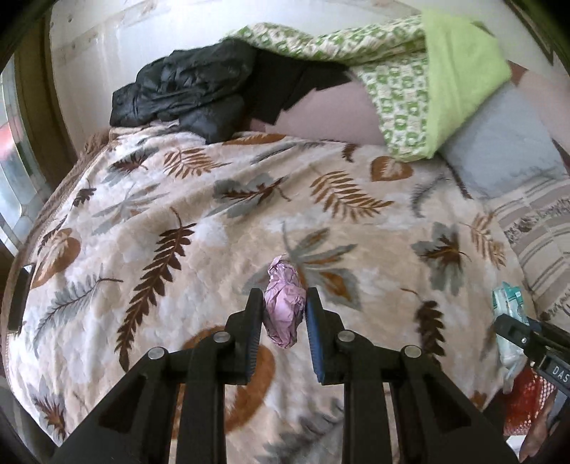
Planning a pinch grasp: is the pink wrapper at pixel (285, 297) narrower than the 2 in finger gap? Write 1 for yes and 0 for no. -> 1
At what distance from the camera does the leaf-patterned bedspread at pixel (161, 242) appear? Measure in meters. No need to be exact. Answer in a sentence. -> The distance from the camera to the leaf-patterned bedspread at pixel (161, 242) is 0.28 m.
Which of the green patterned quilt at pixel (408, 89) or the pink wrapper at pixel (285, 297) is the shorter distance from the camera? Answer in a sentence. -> When the green patterned quilt at pixel (408, 89) and the pink wrapper at pixel (285, 297) are compared by distance to the camera, the closer is the pink wrapper.
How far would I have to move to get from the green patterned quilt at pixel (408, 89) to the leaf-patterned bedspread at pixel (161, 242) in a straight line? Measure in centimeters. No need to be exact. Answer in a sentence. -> The green patterned quilt at pixel (408, 89) and the leaf-patterned bedspread at pixel (161, 242) sit about 68 cm from each other.
